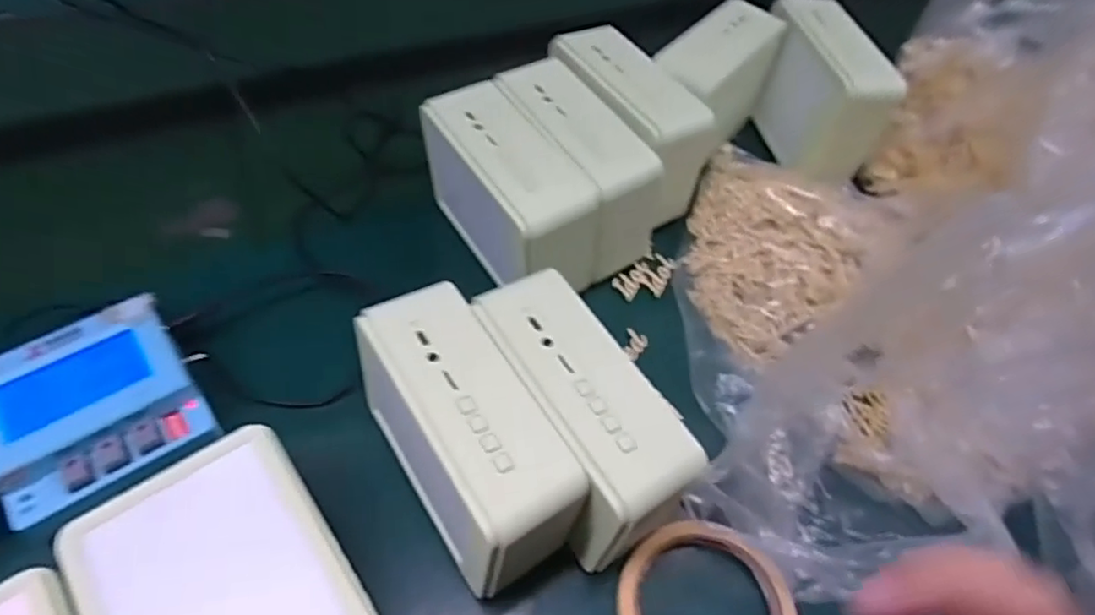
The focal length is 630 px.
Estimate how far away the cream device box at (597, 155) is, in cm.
46.1
